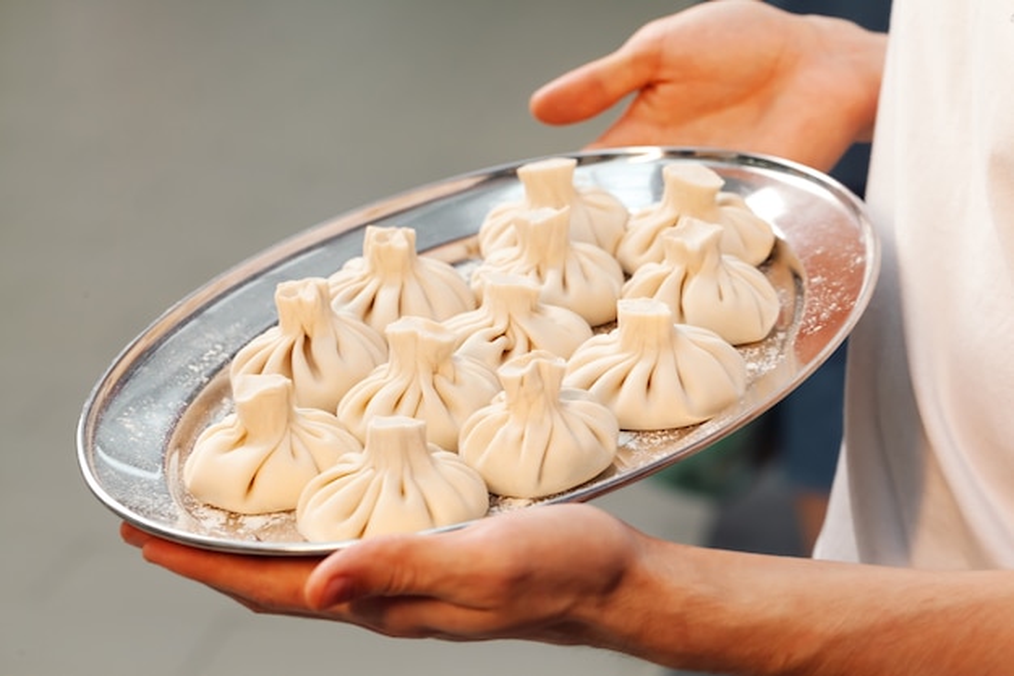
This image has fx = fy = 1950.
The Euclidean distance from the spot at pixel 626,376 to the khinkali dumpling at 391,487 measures 12.3 cm.
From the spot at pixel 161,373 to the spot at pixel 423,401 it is 11.6 cm.
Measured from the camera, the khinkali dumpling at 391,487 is 71.2 cm away.
